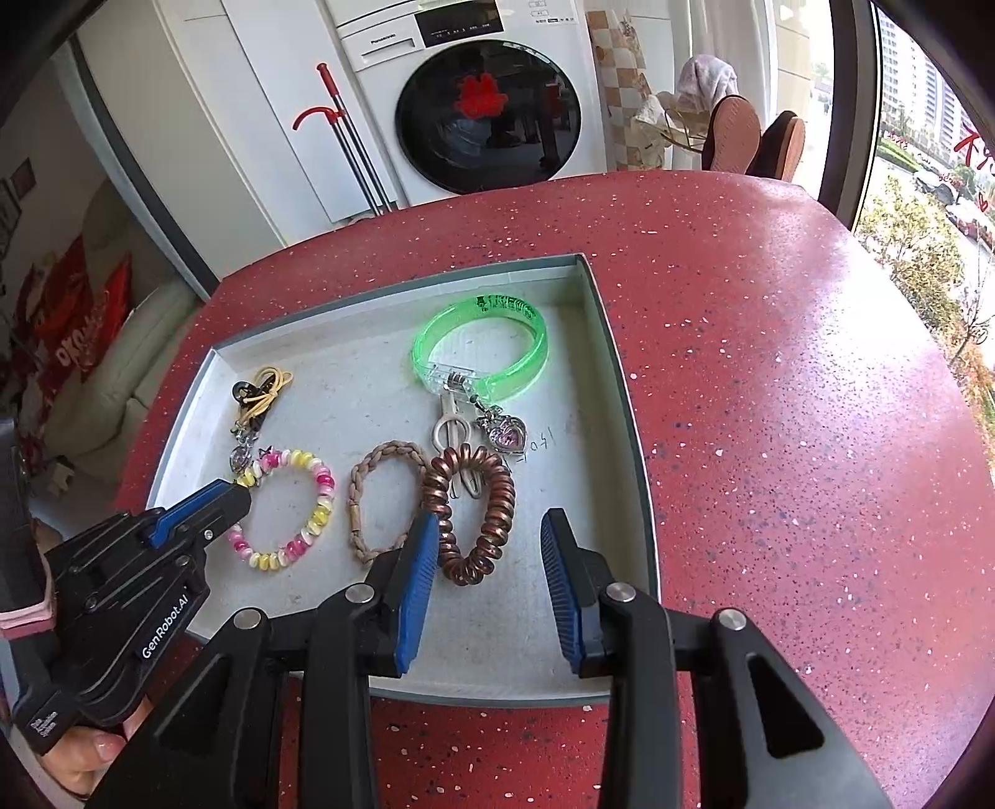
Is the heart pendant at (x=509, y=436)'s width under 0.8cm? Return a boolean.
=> false
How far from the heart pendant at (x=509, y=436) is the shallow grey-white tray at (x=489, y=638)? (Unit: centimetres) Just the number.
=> 8.9
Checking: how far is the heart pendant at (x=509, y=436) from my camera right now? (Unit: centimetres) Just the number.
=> 17.4
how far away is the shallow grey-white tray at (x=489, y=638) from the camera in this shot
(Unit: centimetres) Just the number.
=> 13.7
